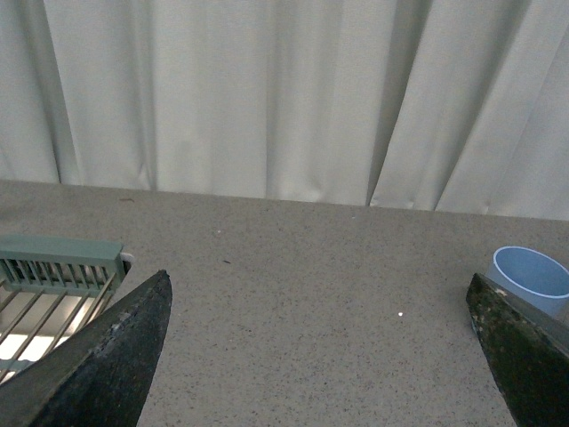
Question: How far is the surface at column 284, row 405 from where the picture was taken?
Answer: In camera coordinates, the surface at column 284, row 405 has a depth of 346 millimeters.

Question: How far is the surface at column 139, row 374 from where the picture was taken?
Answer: In camera coordinates, the surface at column 139, row 374 has a depth of 81 millimeters.

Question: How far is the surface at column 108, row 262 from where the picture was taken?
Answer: In camera coordinates, the surface at column 108, row 262 has a depth of 484 millimeters.

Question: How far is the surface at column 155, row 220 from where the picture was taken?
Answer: In camera coordinates, the surface at column 155, row 220 has a depth of 596 millimeters.

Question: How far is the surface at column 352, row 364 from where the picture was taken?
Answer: In camera coordinates, the surface at column 352, row 364 has a depth of 390 millimeters.

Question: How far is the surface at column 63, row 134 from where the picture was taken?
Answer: In camera coordinates, the surface at column 63, row 134 has a depth of 646 millimeters.

